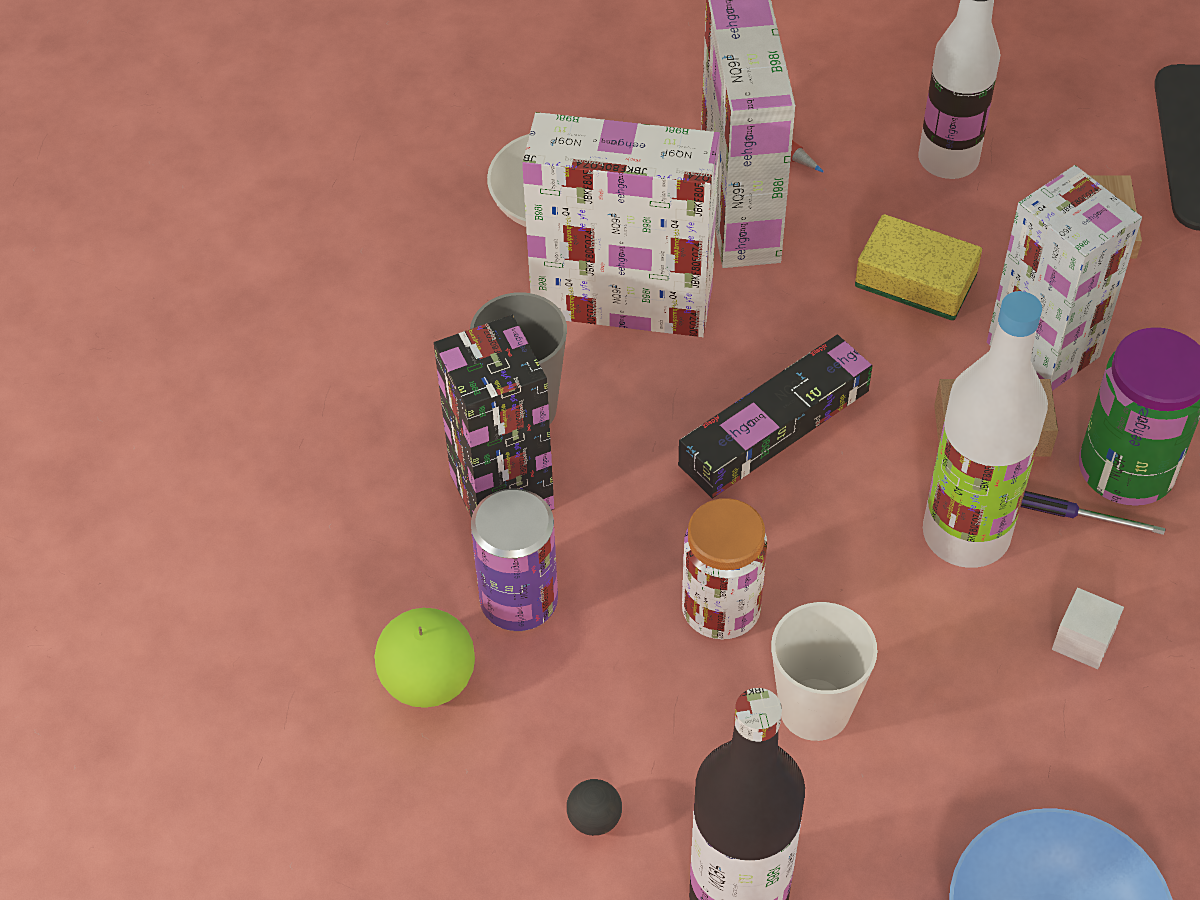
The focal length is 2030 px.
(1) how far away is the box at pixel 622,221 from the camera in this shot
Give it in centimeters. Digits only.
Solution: 176
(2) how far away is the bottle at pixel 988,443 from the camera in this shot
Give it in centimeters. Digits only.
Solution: 158
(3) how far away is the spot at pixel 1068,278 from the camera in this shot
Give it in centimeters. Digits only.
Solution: 171
